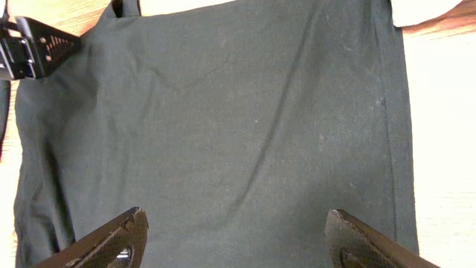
The black garment at [219, 118] sits 23 centimeters from the gripper's fingertips.
